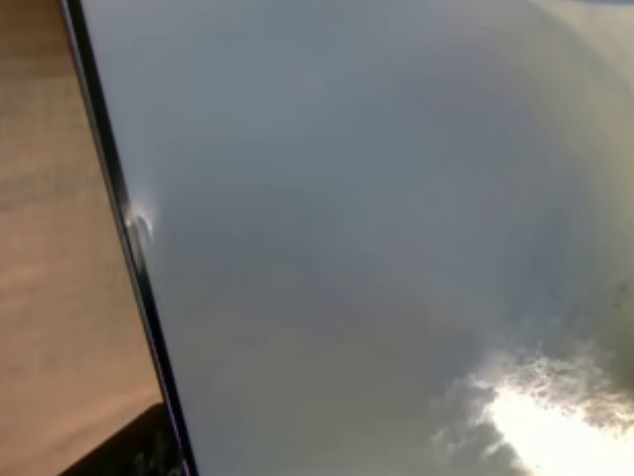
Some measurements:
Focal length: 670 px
- Find the depth of the spot at (x=68, y=345). Report lengths in centimeters.
- ~20.9 cm.
- Tell me if the spot at (x=60, y=40) is nearer to the camera than 7 cm.
- No.
- How much farther into the scene does the spot at (x=9, y=331) lie than the spot at (x=444, y=397)? Report lengths in centimeters.
- ~11.2 cm.
- Guess how far the spot at (x=271, y=74) is from the lens. Report lengths in centimeters.
- ~6.8 cm.
- Find the distance between the spot at (x=156, y=1) and the camera. Report lengths in centimeters.
- ~6.6 cm.
